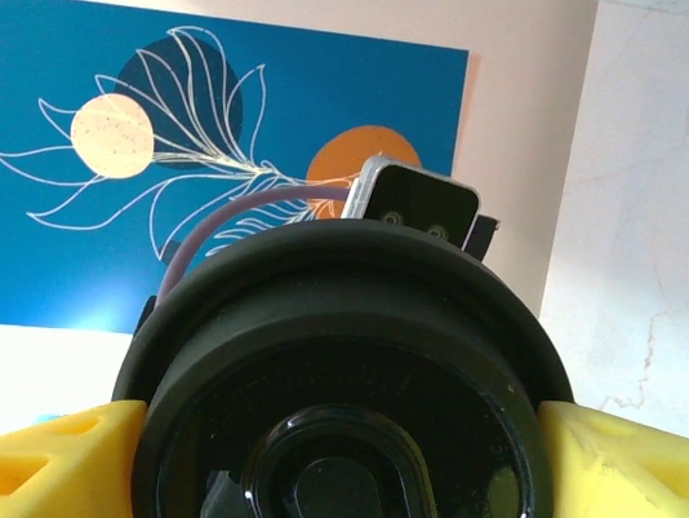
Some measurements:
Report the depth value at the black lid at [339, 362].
77 millimetres
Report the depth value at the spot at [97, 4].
583 millimetres
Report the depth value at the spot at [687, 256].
430 millimetres
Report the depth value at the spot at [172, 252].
656 millimetres
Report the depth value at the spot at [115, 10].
586 millimetres
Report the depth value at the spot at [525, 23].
633 millimetres
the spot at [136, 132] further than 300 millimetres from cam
yes
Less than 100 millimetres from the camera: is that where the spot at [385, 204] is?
no
